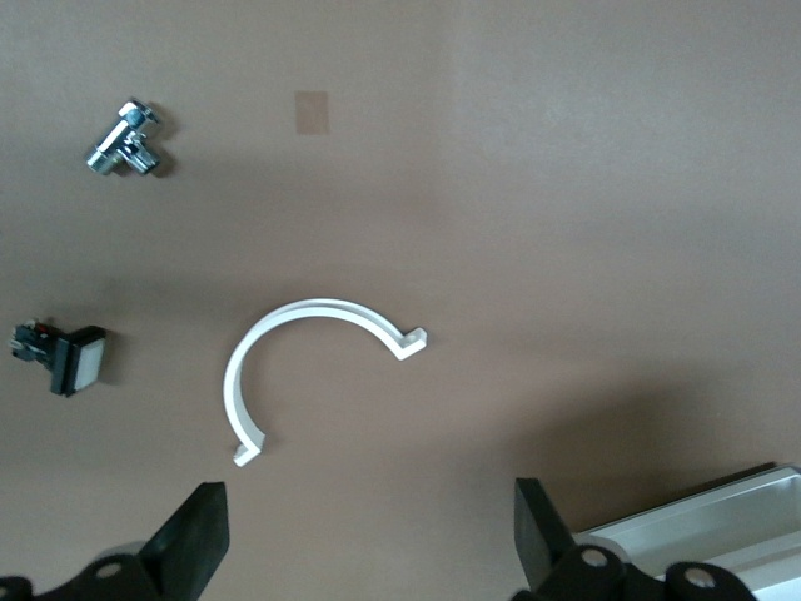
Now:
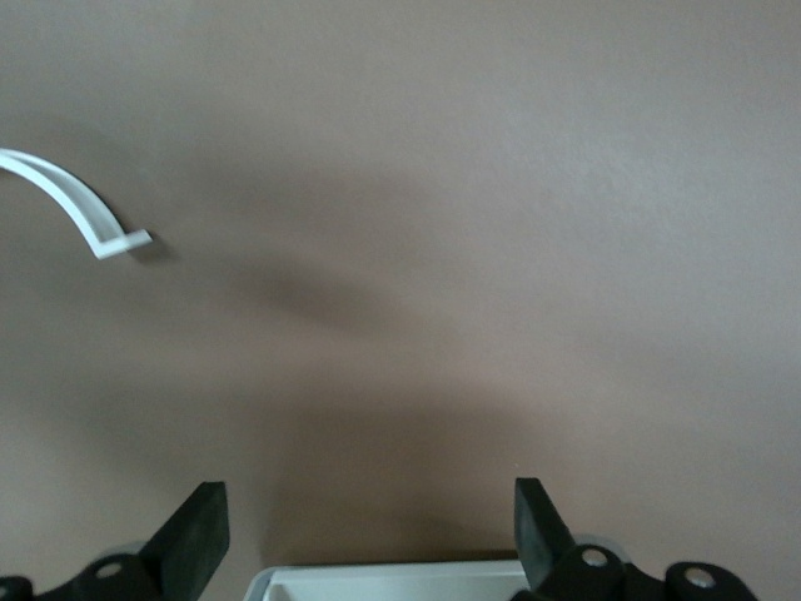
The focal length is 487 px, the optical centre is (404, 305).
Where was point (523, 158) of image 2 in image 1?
[691, 195]
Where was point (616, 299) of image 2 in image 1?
[773, 275]
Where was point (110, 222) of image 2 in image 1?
[394, 331]
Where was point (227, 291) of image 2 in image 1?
[484, 353]
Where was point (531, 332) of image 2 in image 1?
[713, 316]
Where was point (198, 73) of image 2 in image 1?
[443, 203]
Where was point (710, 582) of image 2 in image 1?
on the gripper
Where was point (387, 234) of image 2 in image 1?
[599, 278]
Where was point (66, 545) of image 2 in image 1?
[383, 575]
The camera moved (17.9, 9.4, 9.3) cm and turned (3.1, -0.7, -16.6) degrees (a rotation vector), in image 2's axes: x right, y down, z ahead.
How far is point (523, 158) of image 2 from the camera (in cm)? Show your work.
Match in image 1: (691, 195)
Lens distortion: small
With the camera's turn undone = (691, 195) rotated by (-3.1, 0.7, 16.6) degrees = (713, 308)
Parallax in x = 713 - 523 = 190 px
Pixels from centre = 713 - 404 = 309 px
Depth = (focal length * move right - pixels from centre * move ahead) / parallax = (487 * 17.9 - 309 * 9.3) / 190 = (8717.3 - 2873.7) / 190 = 5843.6 / 190 = 30.8 cm
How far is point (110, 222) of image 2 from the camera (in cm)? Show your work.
Match in image 1: (394, 331)
Lens distortion: small
With the camera's turn undone = (394, 331) rotated by (-3.1, 0.7, 16.6) degrees = (389, 354)
Parallax in x = 389 - 110 = 279 px
Pixels from centre = 389 - 404 = -15 px
Depth = (focal length * move right - pixels from centre * move ahead) / parallax = (487 * 17.9 - (-15) * 9.3) / 279 = (8717.3 - (-139.5)) / 279 = 8856.8 / 279 = 31.7 cm
